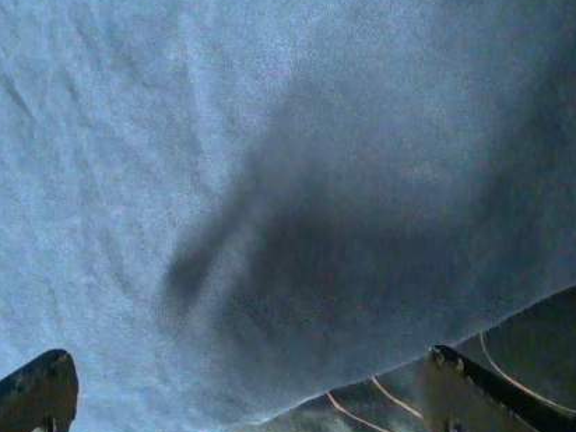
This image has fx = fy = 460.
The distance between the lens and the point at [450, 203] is 115 millimeters.
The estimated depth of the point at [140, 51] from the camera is 118 millimeters.
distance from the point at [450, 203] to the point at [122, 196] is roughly 87 millimeters
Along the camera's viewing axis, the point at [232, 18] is 115 millimeters out.
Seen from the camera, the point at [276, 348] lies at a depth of 125 millimeters.
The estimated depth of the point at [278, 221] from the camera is 122 millimeters.
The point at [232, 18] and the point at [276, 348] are 88 millimeters apart.
